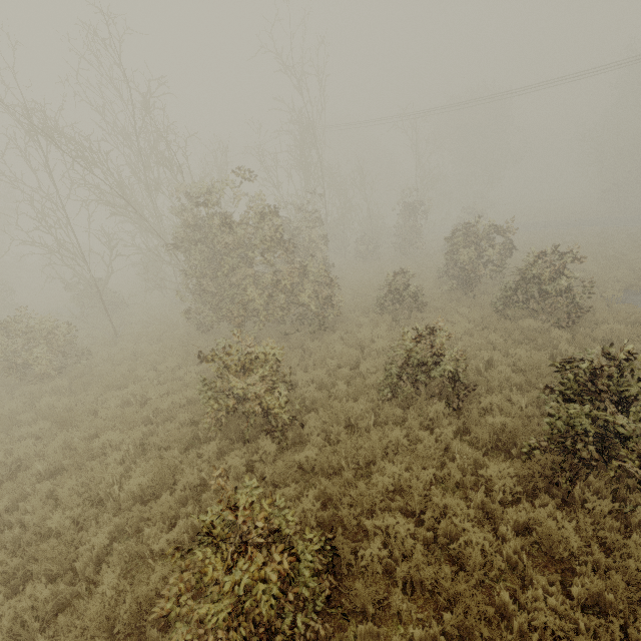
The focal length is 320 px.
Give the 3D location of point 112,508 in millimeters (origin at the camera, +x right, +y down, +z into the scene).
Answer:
(-4215, 3809, 6500)

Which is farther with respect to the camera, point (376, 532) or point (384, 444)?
point (384, 444)

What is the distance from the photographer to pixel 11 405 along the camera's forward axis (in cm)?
1000

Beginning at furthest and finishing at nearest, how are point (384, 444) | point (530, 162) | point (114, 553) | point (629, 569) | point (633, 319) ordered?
1. point (530, 162)
2. point (633, 319)
3. point (384, 444)
4. point (114, 553)
5. point (629, 569)

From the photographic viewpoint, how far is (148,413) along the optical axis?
29.3 ft

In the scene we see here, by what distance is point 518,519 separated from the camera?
5.07m

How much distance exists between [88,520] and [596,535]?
871 centimetres

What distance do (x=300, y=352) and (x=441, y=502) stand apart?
7.38 metres

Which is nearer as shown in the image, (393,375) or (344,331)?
(393,375)

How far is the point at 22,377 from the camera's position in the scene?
39.6ft

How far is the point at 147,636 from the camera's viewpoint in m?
4.11

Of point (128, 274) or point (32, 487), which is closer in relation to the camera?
point (32, 487)

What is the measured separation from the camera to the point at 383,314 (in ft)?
43.9

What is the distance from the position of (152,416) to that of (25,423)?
3.82 metres

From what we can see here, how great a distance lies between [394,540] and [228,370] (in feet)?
15.2

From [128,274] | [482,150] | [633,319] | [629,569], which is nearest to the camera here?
[629,569]

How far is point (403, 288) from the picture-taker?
1353 cm

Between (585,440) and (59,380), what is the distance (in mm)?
14376

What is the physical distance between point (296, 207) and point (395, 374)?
1215 cm
